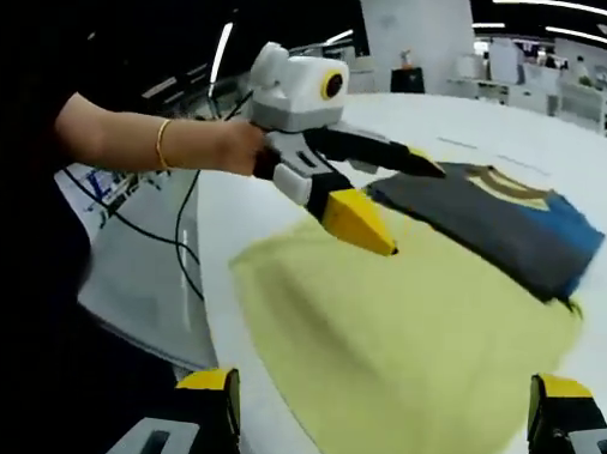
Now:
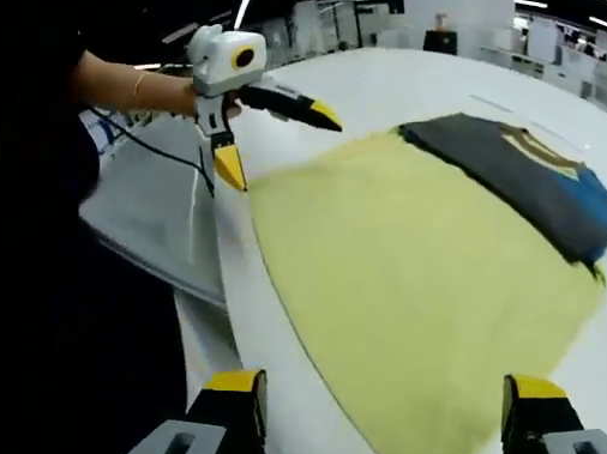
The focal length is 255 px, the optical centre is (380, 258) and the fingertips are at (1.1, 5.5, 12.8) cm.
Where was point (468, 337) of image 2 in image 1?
[445, 393]
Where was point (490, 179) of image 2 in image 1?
[456, 229]
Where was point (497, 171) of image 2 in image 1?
[463, 219]
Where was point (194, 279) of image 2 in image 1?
[192, 355]
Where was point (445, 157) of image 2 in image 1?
[412, 213]
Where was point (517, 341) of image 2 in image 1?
[494, 391]
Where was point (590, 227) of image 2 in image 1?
[563, 257]
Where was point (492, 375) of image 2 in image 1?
[472, 424]
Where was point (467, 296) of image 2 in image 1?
[440, 354]
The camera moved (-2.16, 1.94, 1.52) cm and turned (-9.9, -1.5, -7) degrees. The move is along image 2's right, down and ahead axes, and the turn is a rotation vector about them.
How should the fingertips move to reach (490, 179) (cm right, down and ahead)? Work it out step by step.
Same point in image 1: (456, 229)
Lens distortion: too large to triangulate
Depth by eye ≈ 26.1 cm
Right of the camera ≈ 12.5 cm
Down from the camera ≈ -9.0 cm
Offset = (right, down, depth) − fingertips = (12.5, -9.0, 26.1) − (1.1, 5.5, 12.8) = (11.4, -14.5, 13.3) cm
Between the fingers? no
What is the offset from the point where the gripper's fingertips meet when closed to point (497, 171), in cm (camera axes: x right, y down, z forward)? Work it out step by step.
Same point in image 1: (463, 219)
Lens distortion: too large to triangulate
Depth by eye ≈ 27.0 cm
Right of the camera ≈ 14.0 cm
Down from the camera ≈ -10.4 cm
Offset = (right, down, depth) − fingertips = (14.0, -10.4, 27.0) − (1.1, 5.5, 12.8) = (12.9, -15.9, 14.2) cm
Between the fingers? no
